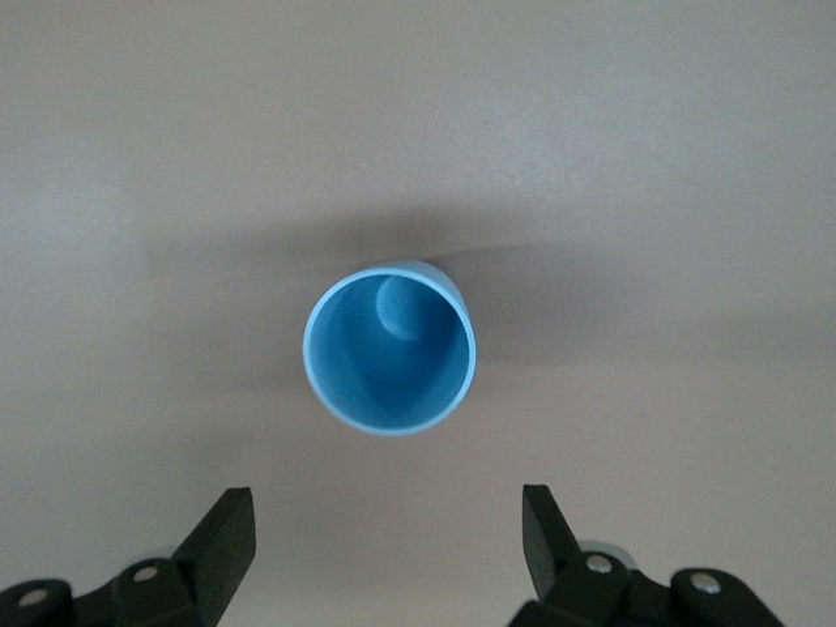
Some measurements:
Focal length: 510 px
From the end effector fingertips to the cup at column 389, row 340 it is 17.1 centimeters.
